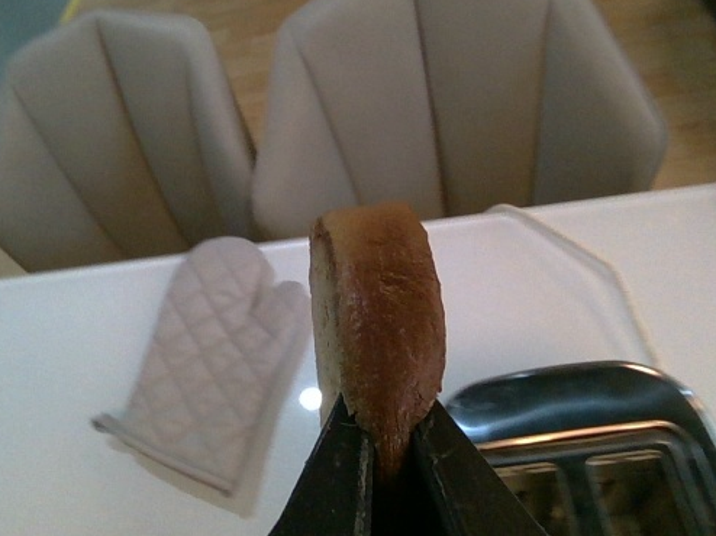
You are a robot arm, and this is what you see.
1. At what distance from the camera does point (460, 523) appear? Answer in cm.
6.8 centimeters.
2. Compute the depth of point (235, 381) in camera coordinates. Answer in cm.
55.2 centimeters.
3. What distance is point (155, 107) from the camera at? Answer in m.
0.796 meters.
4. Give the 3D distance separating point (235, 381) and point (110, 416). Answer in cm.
13.0 centimeters.
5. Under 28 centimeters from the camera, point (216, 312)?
No.
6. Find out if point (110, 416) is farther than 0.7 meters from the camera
No.
